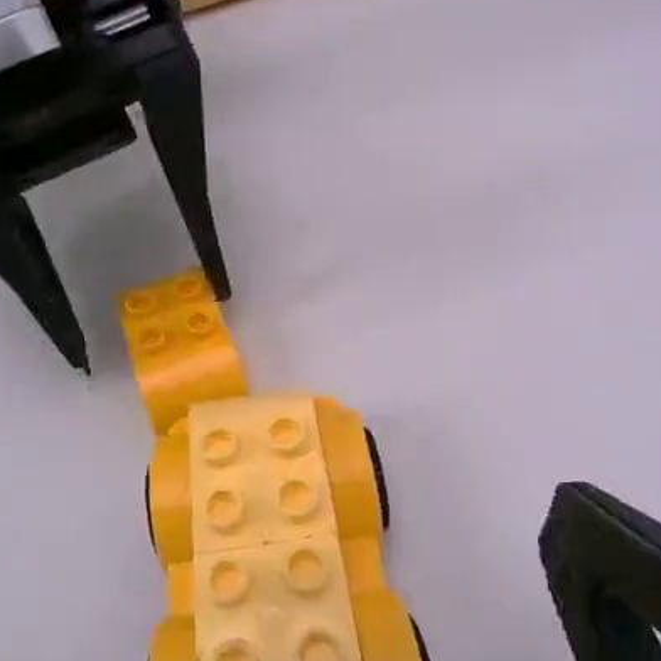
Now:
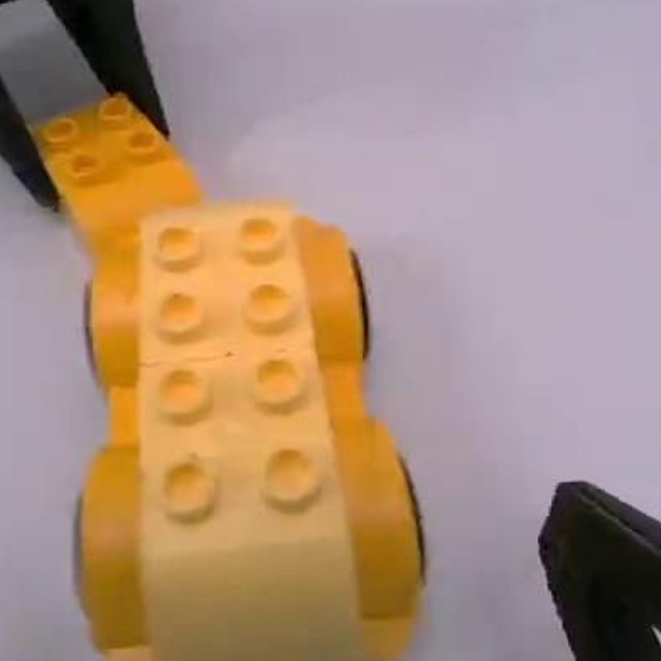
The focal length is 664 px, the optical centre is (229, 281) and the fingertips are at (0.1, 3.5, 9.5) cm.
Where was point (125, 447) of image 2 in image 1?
[184, 620]
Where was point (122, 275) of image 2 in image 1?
[177, 459]
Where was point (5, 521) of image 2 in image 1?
out of view
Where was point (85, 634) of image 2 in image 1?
out of view
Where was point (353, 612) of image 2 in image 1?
out of view
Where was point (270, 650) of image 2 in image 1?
out of view
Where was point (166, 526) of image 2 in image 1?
out of view
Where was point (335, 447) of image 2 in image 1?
[356, 628]
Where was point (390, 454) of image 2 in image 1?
[407, 625]
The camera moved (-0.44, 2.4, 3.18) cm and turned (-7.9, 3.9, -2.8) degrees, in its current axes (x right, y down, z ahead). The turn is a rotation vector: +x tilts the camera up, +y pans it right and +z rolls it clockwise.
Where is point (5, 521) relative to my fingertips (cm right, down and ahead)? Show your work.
In image 1: out of view, so can't triangulate
Depth by eye ≈ 14.5 cm
Right of the camera = (x − centre x) × depth / focal length = (5 − 229) × 14.5 / 664 = -4.9 cm
Down from the camera = (y − centre y) × depth / focal length = (521 − 281) × 14.5 / 664 = 5.2 cm
Offset = (right, down, depth) − fingertips = (-4.9, 5.2, 14.5) − (0.1, 3.5, 9.5) = (-5.0, 1.7, 5.0) cm
Between the fingers? no
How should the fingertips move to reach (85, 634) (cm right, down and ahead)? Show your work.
In image 1: out of view, so can't triangulate
Depth by eye ≈ 13.1 cm
Right of the camera = (x − centre x) × depth / focal length = (85 − 229) × 13.1 / 664 = -2.8 cm
Down from the camera = (y − centre y) × depth / focal length = (634 − 281) × 13.1 / 664 = 7.0 cm
Offset = (right, down, depth) − fingertips = (-2.8, 7.0, 13.1) − (0.1, 3.5, 9.5) = (-2.9, 3.5, 3.6) cm
Between the fingers? no
